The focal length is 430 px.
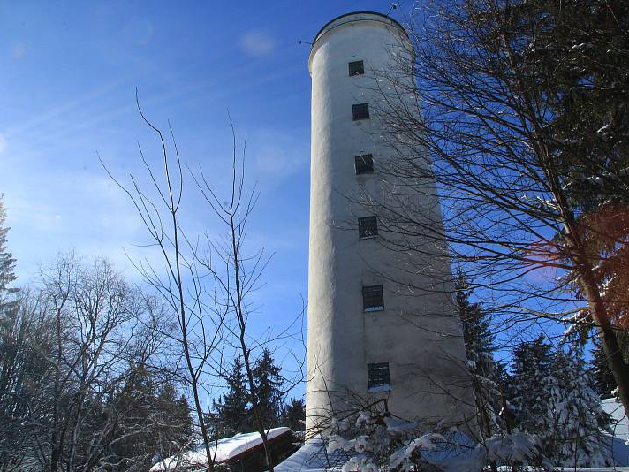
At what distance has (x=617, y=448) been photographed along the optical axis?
1069 inches

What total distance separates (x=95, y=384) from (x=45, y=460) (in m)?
3.10

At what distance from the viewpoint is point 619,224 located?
5.47 meters

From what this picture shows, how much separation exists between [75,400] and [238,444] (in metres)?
5.55

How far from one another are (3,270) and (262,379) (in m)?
29.6

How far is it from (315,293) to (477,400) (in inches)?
329

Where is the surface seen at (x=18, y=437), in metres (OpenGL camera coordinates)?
(-8.78, -5.98, -12.82)

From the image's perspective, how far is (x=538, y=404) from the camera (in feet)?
79.9

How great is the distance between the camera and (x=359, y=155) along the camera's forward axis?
1422 cm

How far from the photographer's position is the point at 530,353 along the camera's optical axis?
5.98m

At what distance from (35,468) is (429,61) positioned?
52.6 feet

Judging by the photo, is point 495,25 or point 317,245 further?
point 317,245

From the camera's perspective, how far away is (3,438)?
1274cm

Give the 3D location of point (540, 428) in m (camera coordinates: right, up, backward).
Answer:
(2.85, -2.42, -5.42)

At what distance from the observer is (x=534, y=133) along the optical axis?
4.79m

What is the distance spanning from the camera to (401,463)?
440cm

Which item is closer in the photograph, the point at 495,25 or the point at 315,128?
the point at 495,25

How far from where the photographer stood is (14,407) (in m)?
16.0

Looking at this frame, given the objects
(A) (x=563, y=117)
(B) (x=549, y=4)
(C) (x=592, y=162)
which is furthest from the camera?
(A) (x=563, y=117)

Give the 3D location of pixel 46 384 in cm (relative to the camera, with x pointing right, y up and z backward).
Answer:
(-974, -538, -1572)

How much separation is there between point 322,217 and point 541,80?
30.2 ft

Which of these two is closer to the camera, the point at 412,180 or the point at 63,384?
the point at 412,180

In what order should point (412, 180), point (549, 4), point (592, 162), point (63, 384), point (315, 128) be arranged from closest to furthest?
point (592, 162)
point (549, 4)
point (412, 180)
point (63, 384)
point (315, 128)
